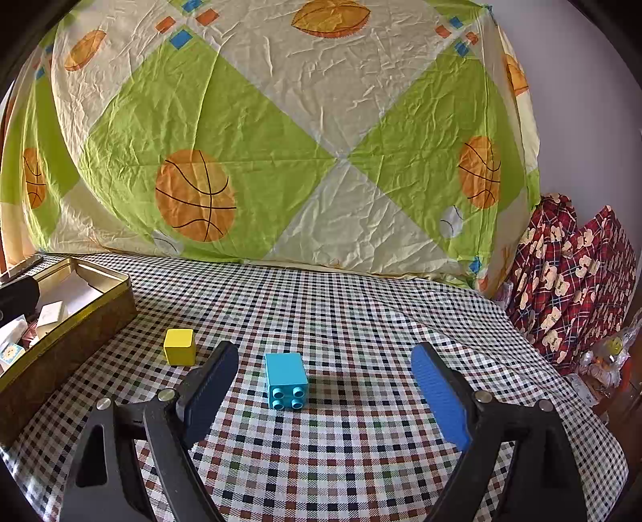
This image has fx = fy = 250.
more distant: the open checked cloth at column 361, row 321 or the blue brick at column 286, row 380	the open checked cloth
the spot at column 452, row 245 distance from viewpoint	46 cm
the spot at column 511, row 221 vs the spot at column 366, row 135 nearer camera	the spot at column 366, row 135
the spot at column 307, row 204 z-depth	40 cm
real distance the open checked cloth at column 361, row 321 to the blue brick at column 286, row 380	17 cm
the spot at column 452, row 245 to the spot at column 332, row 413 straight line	42 cm
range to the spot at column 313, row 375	23 cm
